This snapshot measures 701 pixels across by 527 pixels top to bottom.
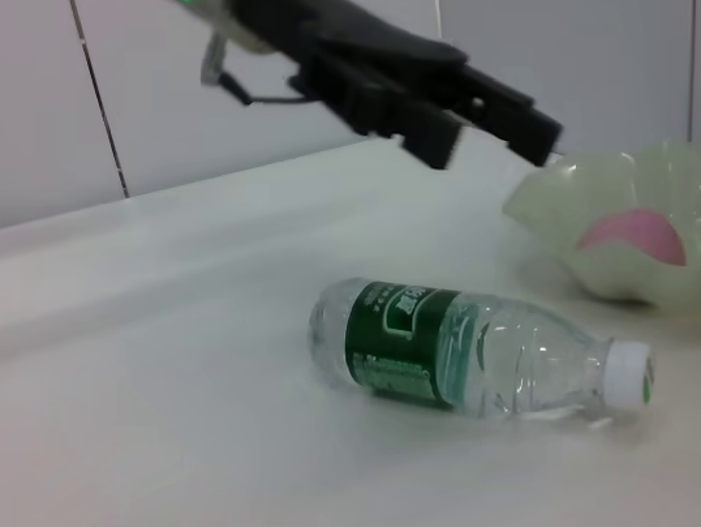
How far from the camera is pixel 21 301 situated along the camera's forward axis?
63.9cm

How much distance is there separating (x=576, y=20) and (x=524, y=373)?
452mm

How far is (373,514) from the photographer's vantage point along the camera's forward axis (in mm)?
353

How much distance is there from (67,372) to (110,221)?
311mm

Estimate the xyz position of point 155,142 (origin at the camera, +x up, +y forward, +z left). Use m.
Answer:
(0.132, 0.875, 0.213)

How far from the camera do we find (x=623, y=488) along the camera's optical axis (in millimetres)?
345

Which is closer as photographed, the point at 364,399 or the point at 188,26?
the point at 364,399

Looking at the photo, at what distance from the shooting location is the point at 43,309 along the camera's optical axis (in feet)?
2.03

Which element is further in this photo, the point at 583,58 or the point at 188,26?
the point at 188,26

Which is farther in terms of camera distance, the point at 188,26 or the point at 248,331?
the point at 188,26

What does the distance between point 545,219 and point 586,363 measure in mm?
193

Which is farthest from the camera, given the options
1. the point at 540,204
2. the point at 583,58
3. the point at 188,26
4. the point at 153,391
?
the point at 188,26

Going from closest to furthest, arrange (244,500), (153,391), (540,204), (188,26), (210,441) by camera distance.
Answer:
(244,500) → (210,441) → (153,391) → (540,204) → (188,26)

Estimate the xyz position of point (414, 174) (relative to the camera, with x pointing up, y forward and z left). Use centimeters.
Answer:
(9.2, 81.0, -6.6)

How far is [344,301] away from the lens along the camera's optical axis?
42.9 cm

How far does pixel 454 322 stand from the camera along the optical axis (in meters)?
0.39

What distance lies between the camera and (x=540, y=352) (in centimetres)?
38.0

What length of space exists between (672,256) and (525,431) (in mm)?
162

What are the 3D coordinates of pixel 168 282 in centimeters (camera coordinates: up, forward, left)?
(-1.5, 63.6, 14.5)

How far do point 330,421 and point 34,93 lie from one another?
0.56m

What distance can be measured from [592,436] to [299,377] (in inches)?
6.89

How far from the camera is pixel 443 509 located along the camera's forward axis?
35.0 cm

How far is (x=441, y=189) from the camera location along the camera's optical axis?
0.76 meters
